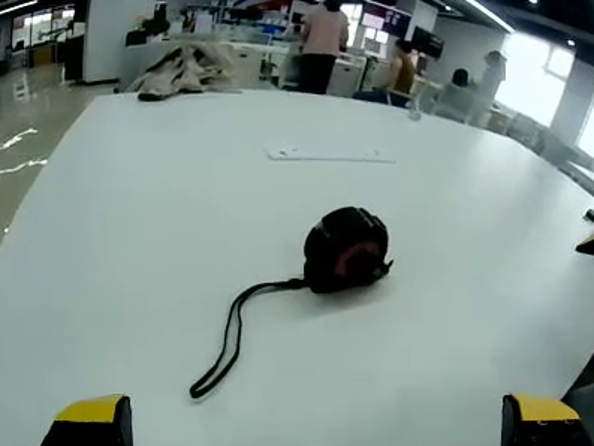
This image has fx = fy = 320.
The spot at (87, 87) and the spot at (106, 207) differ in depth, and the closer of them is the spot at (106, 207).
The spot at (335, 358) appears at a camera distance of 26.7 centimetres.
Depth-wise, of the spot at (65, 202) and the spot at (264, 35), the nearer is the spot at (65, 202).
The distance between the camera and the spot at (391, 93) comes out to 296.3 centimetres.
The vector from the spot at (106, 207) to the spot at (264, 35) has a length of 551.2 centimetres.
